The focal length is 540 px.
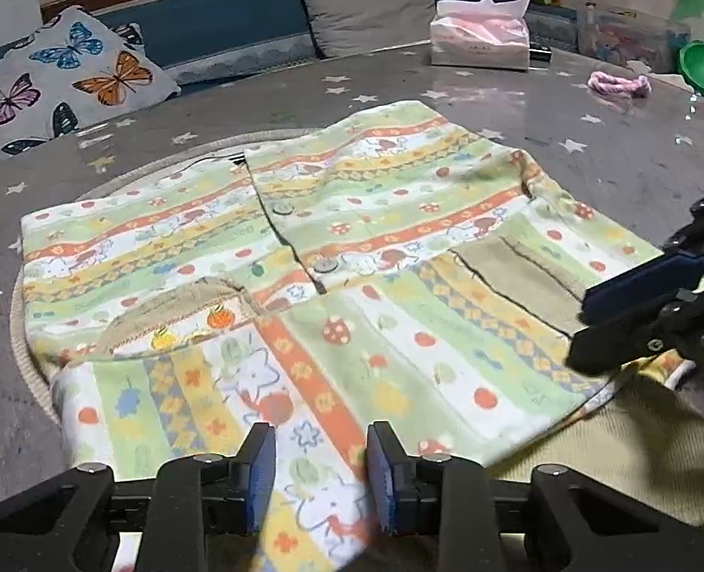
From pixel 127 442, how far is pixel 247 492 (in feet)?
0.296

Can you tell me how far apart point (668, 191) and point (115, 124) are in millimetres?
524

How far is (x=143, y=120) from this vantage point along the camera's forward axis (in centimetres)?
51.2

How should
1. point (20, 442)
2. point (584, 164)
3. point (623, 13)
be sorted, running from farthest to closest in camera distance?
point (623, 13), point (584, 164), point (20, 442)

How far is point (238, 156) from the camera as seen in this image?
412 mm

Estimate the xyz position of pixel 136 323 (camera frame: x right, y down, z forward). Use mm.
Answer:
(-105, 18, 245)

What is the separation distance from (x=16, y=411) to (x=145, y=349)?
0.226 feet

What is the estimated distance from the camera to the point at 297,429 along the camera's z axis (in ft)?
0.568

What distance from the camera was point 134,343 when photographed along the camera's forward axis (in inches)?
9.21

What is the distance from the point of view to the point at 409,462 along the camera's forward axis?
0.377ft

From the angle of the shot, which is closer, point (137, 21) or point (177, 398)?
point (177, 398)

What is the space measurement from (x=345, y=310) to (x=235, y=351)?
0.047m

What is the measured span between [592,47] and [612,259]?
79.44 inches

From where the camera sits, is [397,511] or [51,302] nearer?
[397,511]

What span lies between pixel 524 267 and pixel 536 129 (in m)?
0.232

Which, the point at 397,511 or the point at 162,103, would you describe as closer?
the point at 397,511

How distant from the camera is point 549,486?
3.48 inches

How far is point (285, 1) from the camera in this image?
6.155 feet

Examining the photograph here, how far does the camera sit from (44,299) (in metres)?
0.263

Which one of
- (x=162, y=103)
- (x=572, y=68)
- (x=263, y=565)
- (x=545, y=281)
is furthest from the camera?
(x=572, y=68)

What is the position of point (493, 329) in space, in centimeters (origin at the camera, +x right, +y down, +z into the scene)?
(5.9, 1.8, 21.6)

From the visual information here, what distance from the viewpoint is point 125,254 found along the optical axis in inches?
11.93

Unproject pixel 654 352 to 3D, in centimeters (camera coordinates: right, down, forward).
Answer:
(10.7, 2.2, 16.6)
